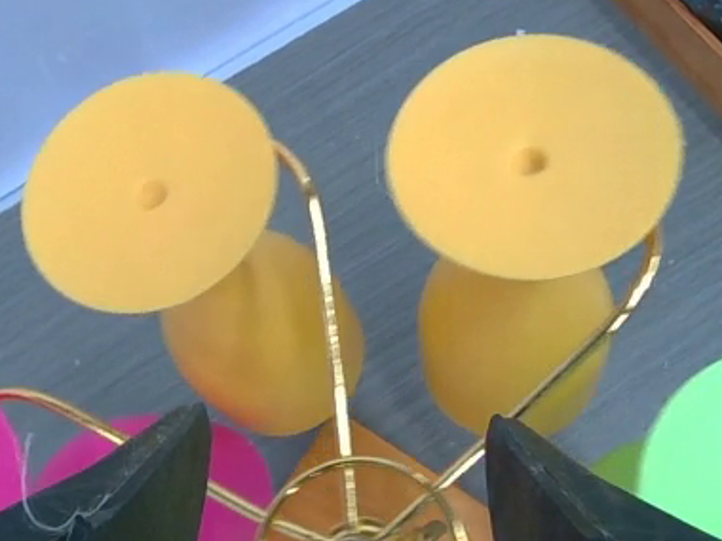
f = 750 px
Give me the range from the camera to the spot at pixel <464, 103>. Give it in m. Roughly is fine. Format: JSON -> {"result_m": 0.21}
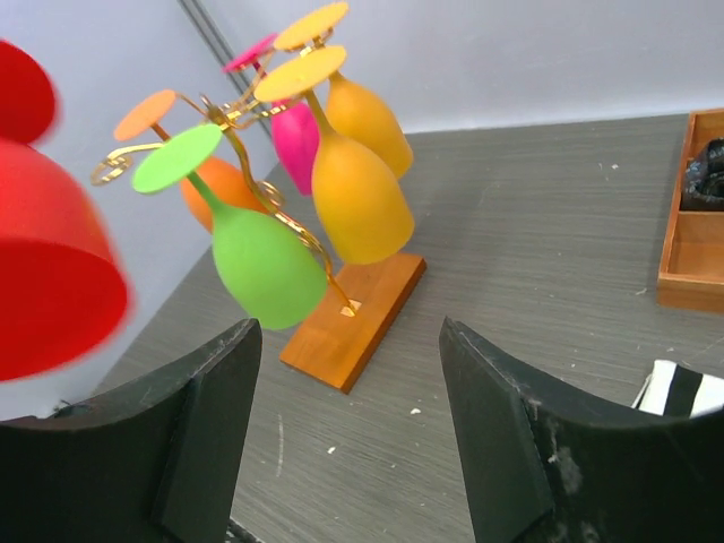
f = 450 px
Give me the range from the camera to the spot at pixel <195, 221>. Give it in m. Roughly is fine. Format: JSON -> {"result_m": 0.95}
